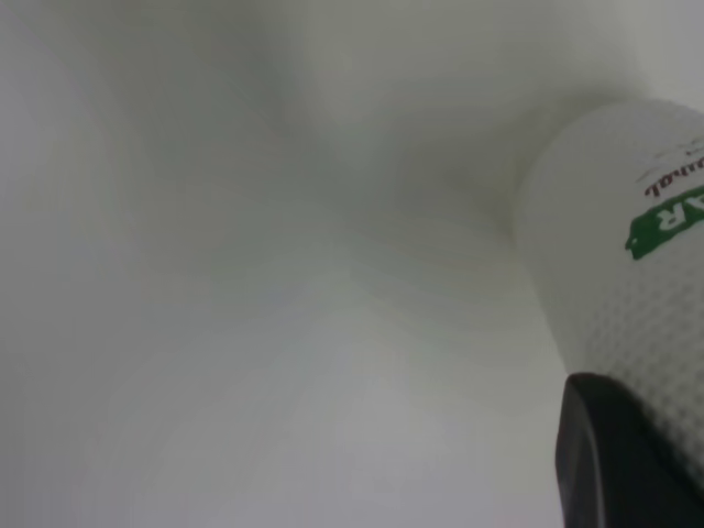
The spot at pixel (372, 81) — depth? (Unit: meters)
roughly 0.201 m

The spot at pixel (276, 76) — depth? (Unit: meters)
roughly 0.194 m

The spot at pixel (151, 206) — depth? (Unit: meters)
roughly 0.196 m

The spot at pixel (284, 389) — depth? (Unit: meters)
roughly 0.224 m

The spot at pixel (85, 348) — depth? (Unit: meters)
roughly 0.204 m

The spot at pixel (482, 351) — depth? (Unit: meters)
roughly 0.237 m

